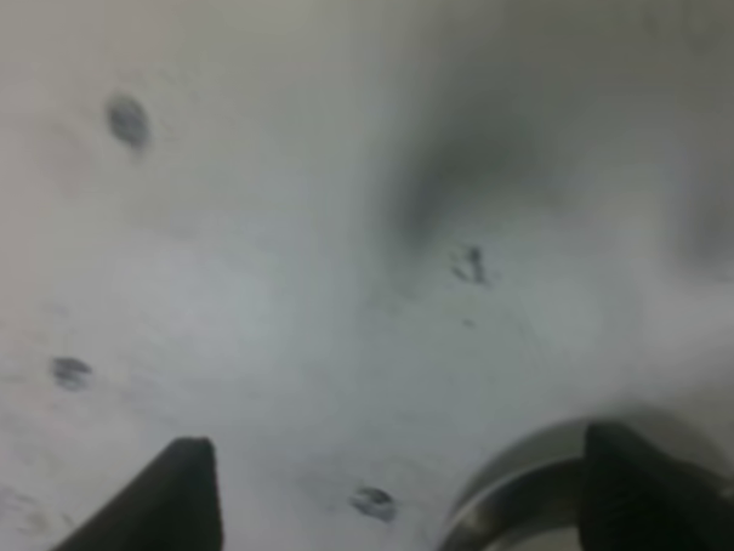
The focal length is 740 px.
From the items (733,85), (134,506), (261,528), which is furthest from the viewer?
(261,528)

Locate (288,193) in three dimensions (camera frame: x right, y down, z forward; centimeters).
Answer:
(-1.9, -2.0, 17.9)

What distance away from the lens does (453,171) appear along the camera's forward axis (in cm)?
16.6

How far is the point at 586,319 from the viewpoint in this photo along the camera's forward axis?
171 mm

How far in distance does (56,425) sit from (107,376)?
0.023 metres

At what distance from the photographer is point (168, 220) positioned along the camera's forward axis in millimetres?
185

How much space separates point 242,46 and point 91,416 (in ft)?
0.361

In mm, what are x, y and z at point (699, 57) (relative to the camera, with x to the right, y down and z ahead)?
(67, -44, 151)

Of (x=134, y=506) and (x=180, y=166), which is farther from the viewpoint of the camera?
(x=180, y=166)

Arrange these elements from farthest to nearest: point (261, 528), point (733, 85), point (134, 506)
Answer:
point (261, 528), point (733, 85), point (134, 506)

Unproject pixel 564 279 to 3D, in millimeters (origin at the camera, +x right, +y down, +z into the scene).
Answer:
(45, 1, 169)

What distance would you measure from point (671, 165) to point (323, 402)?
102mm

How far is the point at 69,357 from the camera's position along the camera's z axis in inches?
7.94

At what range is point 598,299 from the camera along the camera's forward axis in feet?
0.555

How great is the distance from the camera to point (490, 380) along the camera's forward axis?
0.180 m

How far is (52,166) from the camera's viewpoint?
18.5 cm

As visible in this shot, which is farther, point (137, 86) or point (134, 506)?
point (137, 86)

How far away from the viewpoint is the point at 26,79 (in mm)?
179

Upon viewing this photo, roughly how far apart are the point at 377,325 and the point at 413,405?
0.075ft

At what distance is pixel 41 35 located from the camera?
175 mm

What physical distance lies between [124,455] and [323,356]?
68 mm

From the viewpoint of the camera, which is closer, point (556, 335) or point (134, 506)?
point (134, 506)

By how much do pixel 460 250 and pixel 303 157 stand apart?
4.3cm
